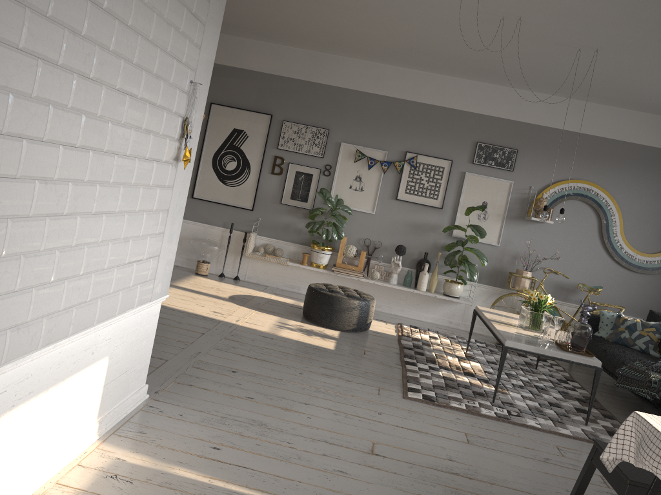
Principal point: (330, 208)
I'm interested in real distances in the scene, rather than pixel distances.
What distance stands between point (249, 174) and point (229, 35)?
1.78 meters

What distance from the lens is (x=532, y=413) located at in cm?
426

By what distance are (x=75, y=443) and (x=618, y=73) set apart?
17.8 ft

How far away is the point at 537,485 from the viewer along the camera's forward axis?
3115 mm

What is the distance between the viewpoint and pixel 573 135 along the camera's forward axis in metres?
6.84

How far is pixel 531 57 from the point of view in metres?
5.53

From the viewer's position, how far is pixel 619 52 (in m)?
4.88

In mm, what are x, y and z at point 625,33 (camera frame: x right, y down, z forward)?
(2277, -1357, 4413)

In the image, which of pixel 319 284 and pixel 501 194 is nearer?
pixel 319 284

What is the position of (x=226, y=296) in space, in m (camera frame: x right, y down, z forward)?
(-1.12, 0.94, 6.13)

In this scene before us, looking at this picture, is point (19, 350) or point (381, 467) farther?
point (381, 467)

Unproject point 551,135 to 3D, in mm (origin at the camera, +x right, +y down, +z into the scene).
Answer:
(2656, -884, 6861)

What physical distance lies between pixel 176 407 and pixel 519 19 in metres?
3.81

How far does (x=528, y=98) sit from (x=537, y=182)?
1.02 m

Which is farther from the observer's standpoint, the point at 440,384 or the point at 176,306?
the point at 176,306

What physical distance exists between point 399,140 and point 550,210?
195cm

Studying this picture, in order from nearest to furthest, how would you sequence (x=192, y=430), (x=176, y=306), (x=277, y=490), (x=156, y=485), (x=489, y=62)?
1. (x=156, y=485)
2. (x=277, y=490)
3. (x=192, y=430)
4. (x=176, y=306)
5. (x=489, y=62)

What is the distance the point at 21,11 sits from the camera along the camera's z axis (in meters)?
1.55

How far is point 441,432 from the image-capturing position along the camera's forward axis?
11.7 feet

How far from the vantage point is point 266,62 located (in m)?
7.18

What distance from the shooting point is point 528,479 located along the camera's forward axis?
317 cm

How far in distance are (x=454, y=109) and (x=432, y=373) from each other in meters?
3.47

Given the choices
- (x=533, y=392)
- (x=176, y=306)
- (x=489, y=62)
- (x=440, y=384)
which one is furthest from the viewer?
(x=489, y=62)
